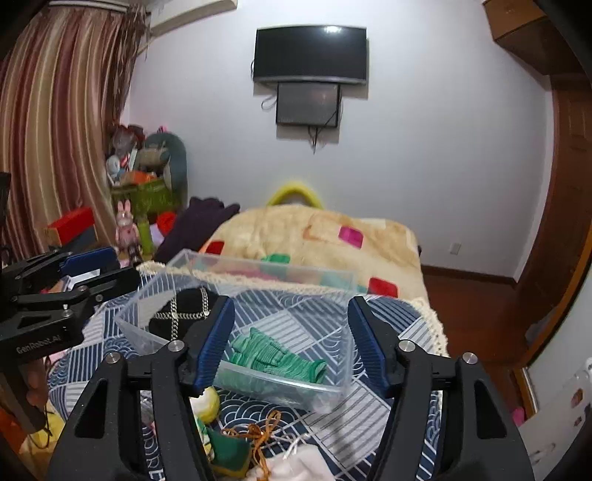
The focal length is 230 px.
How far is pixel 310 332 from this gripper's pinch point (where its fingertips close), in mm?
166

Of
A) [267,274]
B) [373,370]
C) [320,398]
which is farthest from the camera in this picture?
[267,274]

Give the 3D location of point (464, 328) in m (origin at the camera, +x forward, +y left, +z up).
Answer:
(1.073, -1.118, -0.526)

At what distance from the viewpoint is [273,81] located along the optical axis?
119.3 cm

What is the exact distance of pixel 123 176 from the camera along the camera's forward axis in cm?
123.9

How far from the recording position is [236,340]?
0.249 metres

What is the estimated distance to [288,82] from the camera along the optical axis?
1.155 meters

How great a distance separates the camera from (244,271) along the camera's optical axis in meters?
0.316

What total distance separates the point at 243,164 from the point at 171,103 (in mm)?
852

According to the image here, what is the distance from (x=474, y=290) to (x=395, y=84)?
5.351 feet

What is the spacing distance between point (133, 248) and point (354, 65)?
1583 millimetres

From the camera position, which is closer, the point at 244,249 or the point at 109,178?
the point at 244,249

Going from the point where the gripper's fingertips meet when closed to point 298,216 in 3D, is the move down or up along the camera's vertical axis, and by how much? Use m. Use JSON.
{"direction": "up", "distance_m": 0.140}

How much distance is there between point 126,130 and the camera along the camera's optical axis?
1369mm

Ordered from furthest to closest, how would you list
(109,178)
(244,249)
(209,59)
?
(109,178) > (209,59) > (244,249)

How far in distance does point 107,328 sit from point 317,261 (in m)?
0.513

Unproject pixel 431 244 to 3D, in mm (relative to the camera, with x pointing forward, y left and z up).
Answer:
(1465, -1055, 11)

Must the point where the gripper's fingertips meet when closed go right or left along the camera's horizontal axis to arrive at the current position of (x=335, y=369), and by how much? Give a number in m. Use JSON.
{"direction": "right", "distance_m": 0.050}

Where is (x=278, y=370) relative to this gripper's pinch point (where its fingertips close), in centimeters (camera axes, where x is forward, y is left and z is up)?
(7.7, 1.2, -8.9)

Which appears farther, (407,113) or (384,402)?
(407,113)

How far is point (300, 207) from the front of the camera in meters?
0.859

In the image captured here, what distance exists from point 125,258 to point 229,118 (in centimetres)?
114.6

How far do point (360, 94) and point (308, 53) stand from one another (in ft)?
1.389

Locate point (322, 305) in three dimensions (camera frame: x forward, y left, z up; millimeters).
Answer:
(322, -48, -85)

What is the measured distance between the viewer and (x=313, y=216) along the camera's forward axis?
81.2 centimetres

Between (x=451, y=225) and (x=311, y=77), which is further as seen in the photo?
(x=451, y=225)

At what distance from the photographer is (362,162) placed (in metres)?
1.349
